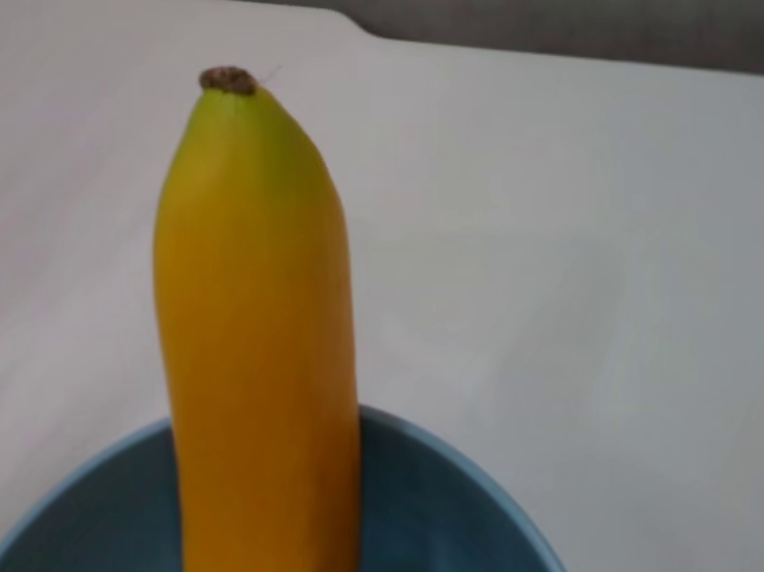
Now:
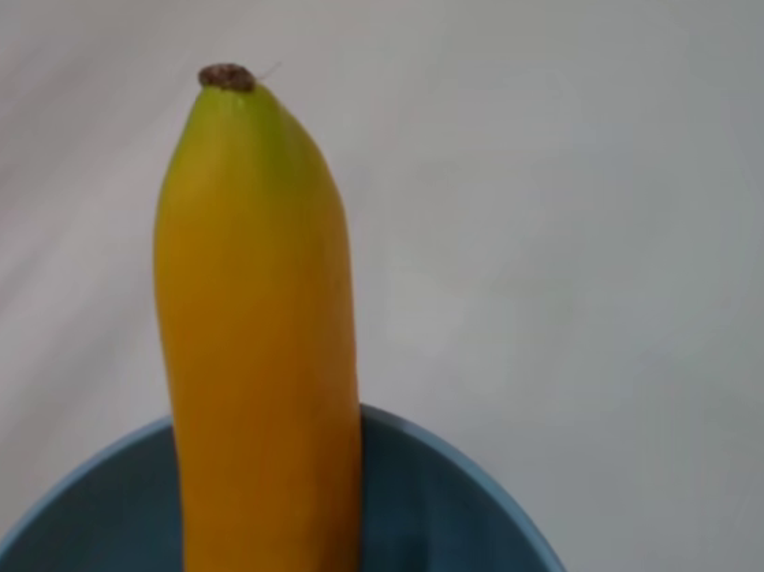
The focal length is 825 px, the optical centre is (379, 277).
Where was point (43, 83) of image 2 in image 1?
[23, 211]
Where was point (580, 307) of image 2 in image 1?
[518, 462]
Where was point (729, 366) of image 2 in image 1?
[652, 528]
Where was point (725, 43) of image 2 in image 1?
[655, 206]
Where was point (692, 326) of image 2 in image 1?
[619, 486]
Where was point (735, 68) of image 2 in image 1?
[664, 232]
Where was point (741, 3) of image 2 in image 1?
[671, 168]
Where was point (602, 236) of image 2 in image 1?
[540, 391]
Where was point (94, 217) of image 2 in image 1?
[65, 350]
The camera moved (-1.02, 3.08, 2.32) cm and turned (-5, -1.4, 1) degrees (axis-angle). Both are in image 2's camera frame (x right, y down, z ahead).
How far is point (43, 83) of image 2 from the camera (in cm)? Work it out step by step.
Match in image 1: (23, 211)
Lens distortion: small
With the camera's turn undone = (23, 211) rotated by (5, 1.4, -1) degrees = (41, 145)
Disparity in y = 145 − 83 = 62 px
Pixels from centre = 145 − 277 = -132 px
Depth = (focal length × move down − pixels from centre × move ahead) ÷ disparity = (825 × 3.08 − (-132) × 2.32) ÷ 62 = (2541 − (-306.24)) ÷ 62 = 2847.24 ÷ 62 = 45.9 cm
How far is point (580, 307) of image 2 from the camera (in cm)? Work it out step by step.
Match in image 1: (518, 462)
Lens distortion: small
With the camera's turn undone = (518, 462) rotated by (5, 1.4, -1) degrees = (539, 386)
Disparity in y = 386 − 307 = 79 px
Pixels from centre = 386 − 277 = 109 px
Depth = (focal length × move down − pixels from centre × move ahead) ÷ disparity = (825 × 3.08 − 109 × 2.32) ÷ 79 = (2541 − 252.88) ÷ 79 = 2288.12 ÷ 79 = 29.0 cm
